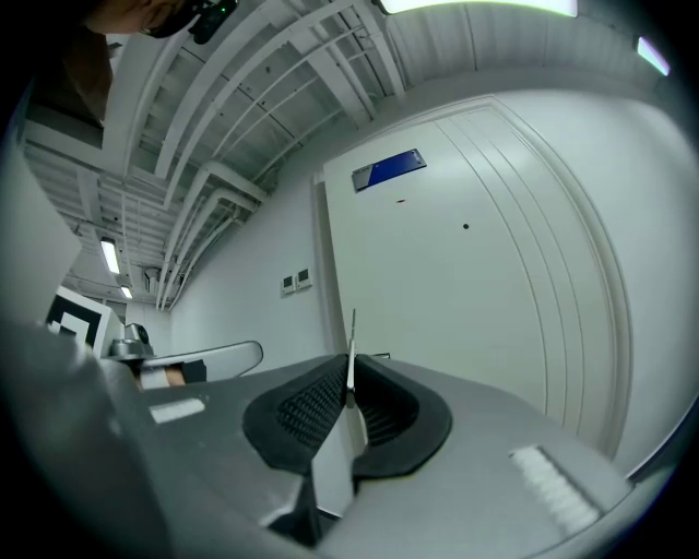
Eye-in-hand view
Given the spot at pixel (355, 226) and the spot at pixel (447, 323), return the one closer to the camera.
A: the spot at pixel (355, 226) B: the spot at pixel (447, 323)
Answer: B
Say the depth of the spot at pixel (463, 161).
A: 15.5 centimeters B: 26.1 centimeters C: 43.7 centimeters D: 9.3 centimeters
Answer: C
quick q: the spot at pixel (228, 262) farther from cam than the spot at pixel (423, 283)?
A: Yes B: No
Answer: A
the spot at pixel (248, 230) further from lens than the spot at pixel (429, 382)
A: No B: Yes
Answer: B
